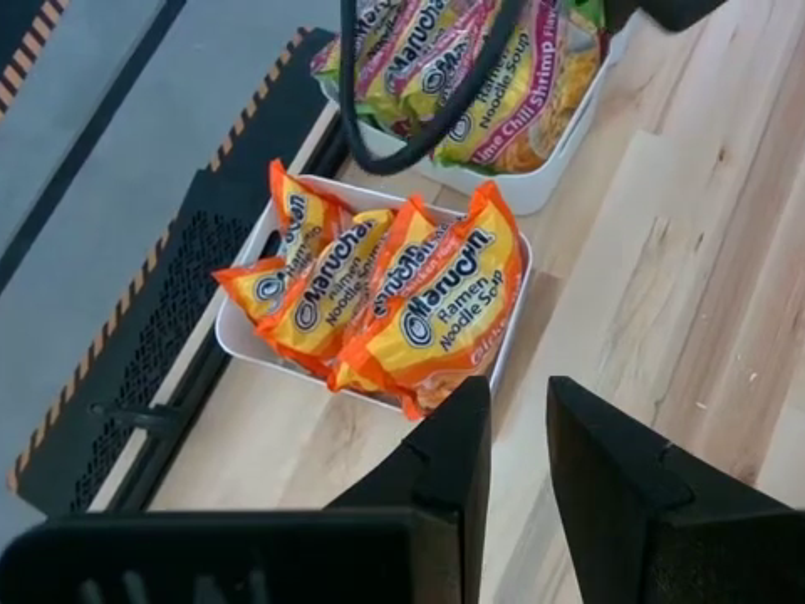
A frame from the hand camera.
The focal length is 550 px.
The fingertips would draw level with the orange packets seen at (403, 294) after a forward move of 19.8 centimeters.
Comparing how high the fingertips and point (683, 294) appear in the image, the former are lower.
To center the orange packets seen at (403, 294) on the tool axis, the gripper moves 4.7 centimeters left and 4.4 centimeters down.
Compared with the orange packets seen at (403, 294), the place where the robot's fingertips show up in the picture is lower.
